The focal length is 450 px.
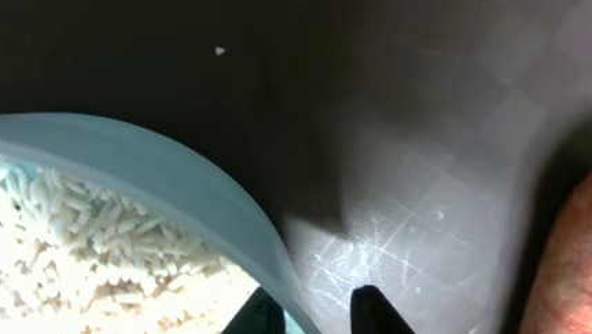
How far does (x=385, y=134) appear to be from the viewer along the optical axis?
0.104 metres

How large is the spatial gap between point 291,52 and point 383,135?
0.094 feet

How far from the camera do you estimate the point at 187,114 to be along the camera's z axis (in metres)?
0.102

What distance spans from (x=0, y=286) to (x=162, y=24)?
6.9cm

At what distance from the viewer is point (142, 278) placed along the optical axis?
0.331 feet

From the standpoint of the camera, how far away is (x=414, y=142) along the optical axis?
105 millimetres

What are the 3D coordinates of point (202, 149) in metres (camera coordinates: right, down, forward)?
(-0.022, -0.004, 0.105)

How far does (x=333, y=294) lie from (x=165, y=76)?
70 mm

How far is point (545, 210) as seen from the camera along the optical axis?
11.2cm

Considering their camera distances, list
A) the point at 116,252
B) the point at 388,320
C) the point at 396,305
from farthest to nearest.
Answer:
the point at 396,305, the point at 116,252, the point at 388,320

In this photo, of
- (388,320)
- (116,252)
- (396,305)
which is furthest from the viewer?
(396,305)

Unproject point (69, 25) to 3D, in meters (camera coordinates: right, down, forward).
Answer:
(-0.048, -0.030, 0.095)

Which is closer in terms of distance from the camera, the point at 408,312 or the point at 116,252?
the point at 116,252

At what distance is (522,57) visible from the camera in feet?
0.319

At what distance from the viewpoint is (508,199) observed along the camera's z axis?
11.1 cm

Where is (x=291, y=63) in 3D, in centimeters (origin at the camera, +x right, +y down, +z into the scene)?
(-0.1, -2.3, 9.8)

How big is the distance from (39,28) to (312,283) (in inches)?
3.45

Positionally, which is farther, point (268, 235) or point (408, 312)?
point (408, 312)

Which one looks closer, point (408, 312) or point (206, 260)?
point (206, 260)

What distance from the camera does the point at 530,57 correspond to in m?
0.097

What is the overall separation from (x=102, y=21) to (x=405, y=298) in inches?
3.98

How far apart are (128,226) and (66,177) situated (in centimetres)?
1.6

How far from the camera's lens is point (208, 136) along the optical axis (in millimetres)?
104
